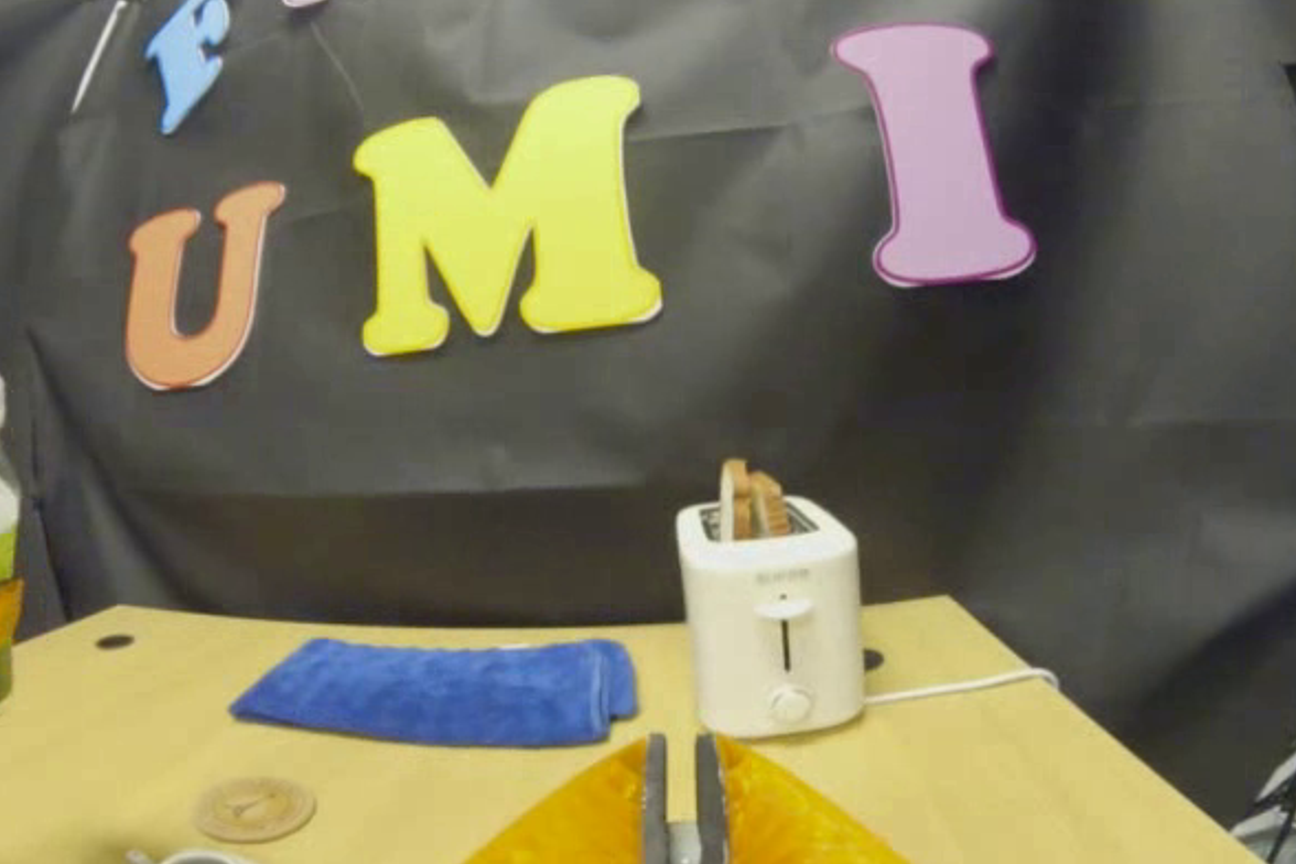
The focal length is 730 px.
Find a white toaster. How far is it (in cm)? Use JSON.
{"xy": [763, 582], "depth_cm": 43.9}
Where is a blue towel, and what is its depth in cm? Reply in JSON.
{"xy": [391, 693], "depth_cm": 58.0}
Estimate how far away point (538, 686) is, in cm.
57.7
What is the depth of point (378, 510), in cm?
74.6
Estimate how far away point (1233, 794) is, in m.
0.497
